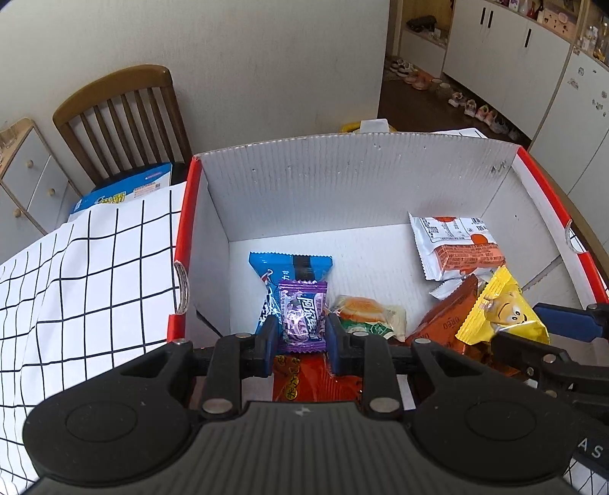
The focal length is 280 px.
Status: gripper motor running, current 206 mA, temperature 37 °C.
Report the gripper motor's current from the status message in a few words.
206 mA
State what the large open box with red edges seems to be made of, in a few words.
Corrugated cardboard
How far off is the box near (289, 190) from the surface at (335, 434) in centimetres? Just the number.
18.7
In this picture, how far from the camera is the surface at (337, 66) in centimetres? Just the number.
85.2
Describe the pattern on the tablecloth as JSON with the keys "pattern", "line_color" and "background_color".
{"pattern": "grid", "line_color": "black", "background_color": "white"}
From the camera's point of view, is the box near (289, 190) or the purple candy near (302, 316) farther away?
box
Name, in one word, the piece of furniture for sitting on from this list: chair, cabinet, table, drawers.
Chair
